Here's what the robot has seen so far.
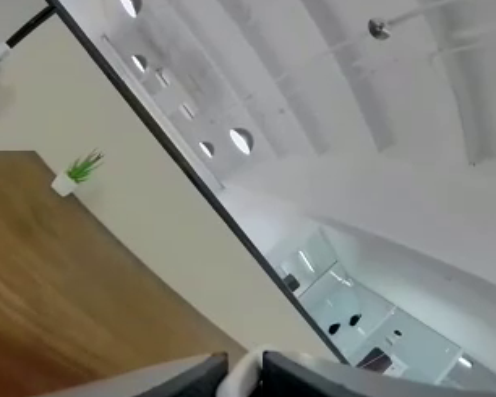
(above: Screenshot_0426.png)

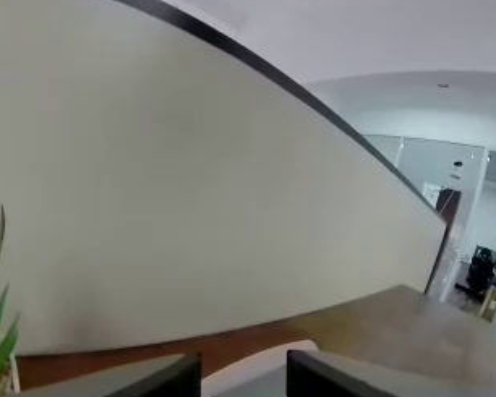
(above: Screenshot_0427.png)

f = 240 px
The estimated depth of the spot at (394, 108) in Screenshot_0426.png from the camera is two hundred ninety-six centimetres.
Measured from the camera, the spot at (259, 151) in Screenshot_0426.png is five hundred ninety-nine centimetres away.
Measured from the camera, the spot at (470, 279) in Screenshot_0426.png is one hundred ninety-nine centimetres away.
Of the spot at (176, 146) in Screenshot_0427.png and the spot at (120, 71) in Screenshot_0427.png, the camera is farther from the spot at (176, 146) in Screenshot_0427.png.
